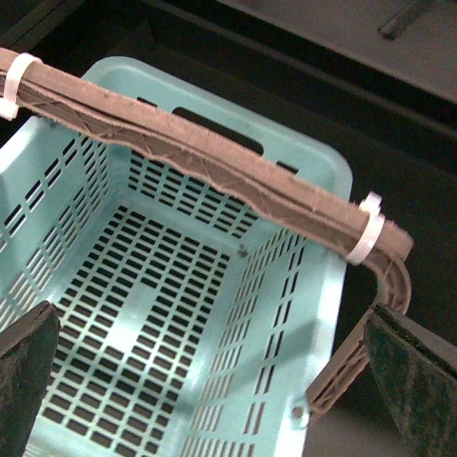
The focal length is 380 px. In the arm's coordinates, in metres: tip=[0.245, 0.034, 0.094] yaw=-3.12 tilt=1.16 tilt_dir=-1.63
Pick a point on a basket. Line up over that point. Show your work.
Basket: pixel (290, 287)
Going straight down, the gripper lands at: (110, 454)
Gap right in the picture ≈ 0.139 m
Gap up in the picture ≈ 0.124 m
Picture right, in the arm's axes = (cos(yaw), sin(yaw)) = (cos(-3.12), sin(-3.12)) = (-1.000, -0.022)
Picture up, in the arm's axes = (-sin(yaw), cos(yaw)) = (0.022, -1.000)
Move = gap right × picture right + gap up × picture up = 0.139 × (-1.000, -0.022) + 0.124 × (0.022, -1.000) = (-0.136, -0.127) m
Target = tip + move = (0.245, 0.034) + (-0.136, -0.127) = (0.109, -0.093) m
Length of the move = √((-0.136)² + (-0.127)²) = 0.186 m
Lined up before moving (within 0.02 m)? 0.186 ≥ 0.02, so no
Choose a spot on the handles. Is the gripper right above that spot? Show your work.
Handles: pixel (186, 158)
Going straight down, the gripper lands at: (110, 454)
Gap right in the picture ≈ 0.006 m
Gap up in the picture ≈ 0.115 m
Picture right, in the arm's axes = (cos(yaw), sin(yaw)) = (cos(-3.12), sin(-3.12)) = (-1.000, -0.022)
Picture up, in the arm's axes = (-sin(yaw), cos(yaw)) = (0.022, -1.000)
Move = gap right × picture right + gap up × picture up = 0.006 × (-1.000, -0.022) + 0.115 × (0.022, -1.000) = (-0.003, -0.115) m
Target = tip + move = (0.245, 0.034) + (-0.003, -0.115) = (0.242, -0.081) m
Length of the move = √((-0.003)² + (-0.115)²) = 0.115 m
Lined up (within 0.02 m)? 0.115 ≥ 0.02, so no
